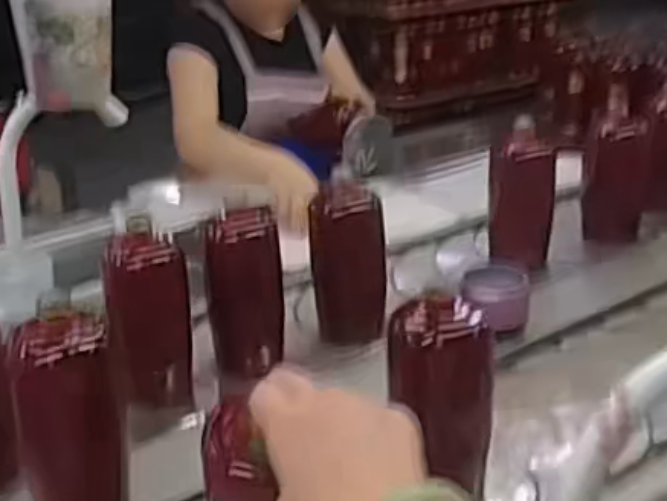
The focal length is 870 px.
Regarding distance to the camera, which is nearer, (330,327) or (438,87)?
(330,327)

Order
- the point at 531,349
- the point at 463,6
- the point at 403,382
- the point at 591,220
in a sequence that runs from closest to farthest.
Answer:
1. the point at 403,382
2. the point at 531,349
3. the point at 591,220
4. the point at 463,6

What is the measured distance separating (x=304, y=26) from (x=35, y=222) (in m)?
0.822

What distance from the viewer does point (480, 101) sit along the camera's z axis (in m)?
2.115

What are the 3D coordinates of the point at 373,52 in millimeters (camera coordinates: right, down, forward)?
(92, -463, 2054)

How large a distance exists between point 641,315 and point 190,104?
33.02 inches

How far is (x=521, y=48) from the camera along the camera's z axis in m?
2.244

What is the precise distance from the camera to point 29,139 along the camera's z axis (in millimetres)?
1992

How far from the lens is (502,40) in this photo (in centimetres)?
221.0

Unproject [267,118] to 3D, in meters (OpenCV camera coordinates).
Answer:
(-0.125, -0.250, 1.651)

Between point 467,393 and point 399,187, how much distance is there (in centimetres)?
78.6

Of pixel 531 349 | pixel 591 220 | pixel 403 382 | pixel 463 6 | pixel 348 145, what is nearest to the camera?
pixel 403 382

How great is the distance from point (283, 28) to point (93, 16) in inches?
29.79

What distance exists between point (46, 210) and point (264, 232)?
1325mm

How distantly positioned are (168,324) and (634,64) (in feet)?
4.106

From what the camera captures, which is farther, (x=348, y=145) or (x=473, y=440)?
(x=348, y=145)

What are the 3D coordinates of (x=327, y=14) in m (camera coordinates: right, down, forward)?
(-0.016, -0.572, 2.117)

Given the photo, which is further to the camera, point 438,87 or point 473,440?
point 438,87

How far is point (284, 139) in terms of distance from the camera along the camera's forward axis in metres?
1.663

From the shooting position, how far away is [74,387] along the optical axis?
0.642 metres

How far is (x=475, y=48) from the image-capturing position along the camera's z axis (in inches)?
86.08

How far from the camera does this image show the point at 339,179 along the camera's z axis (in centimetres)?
96.7

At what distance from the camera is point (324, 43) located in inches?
71.50
